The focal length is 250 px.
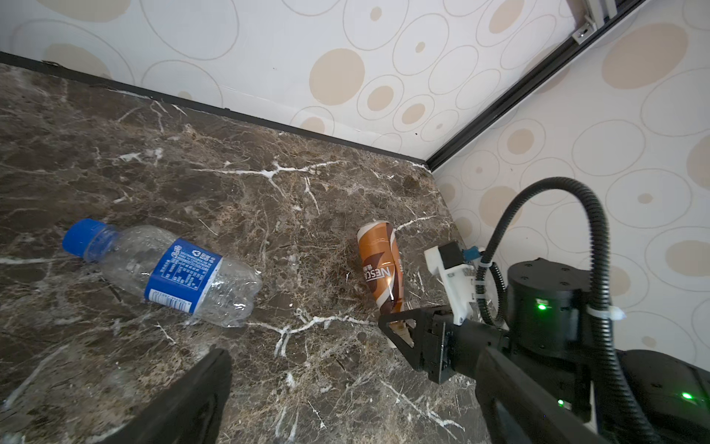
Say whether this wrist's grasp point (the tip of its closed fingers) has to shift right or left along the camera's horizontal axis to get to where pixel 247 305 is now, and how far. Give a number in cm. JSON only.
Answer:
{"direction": "left", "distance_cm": 9.9}

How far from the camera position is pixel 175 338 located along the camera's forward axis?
238 millimetres

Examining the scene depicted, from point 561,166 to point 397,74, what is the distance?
41.5 centimetres

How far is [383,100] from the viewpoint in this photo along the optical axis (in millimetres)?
526

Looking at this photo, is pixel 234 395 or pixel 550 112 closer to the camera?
pixel 234 395

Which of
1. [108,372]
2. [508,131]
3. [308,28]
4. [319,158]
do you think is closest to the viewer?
[108,372]

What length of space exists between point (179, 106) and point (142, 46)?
0.07 m

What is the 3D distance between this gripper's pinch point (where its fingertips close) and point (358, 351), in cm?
27.2

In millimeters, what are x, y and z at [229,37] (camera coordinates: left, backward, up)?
(170, -343, 238)

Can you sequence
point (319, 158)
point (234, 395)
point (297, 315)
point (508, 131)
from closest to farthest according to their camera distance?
point (234, 395) → point (297, 315) → point (319, 158) → point (508, 131)

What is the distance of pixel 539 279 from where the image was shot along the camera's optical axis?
0.22 meters

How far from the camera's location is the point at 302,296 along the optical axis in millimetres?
330

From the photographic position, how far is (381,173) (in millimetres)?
570

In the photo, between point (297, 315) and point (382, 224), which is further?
point (382, 224)

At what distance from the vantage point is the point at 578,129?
0.53m

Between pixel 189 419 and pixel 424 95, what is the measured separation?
60.7cm

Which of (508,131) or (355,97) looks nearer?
(355,97)

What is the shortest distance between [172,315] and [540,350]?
1.110ft

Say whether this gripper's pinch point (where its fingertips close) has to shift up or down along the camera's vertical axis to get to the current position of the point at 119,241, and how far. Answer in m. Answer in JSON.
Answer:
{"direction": "up", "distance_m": 0.036}

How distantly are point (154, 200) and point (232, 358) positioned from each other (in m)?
0.19

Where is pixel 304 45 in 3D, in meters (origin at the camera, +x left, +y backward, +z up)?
(0.074, -0.383, 0.255)

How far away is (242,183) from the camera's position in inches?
13.89

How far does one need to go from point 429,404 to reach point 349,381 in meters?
0.15

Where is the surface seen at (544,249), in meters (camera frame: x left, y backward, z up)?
(-0.449, -0.579, -0.059)

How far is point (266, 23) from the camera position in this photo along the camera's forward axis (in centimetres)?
34.4

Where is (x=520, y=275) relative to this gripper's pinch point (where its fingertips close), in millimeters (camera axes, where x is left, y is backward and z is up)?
(-154, -133, 5)

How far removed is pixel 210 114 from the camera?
0.37 m
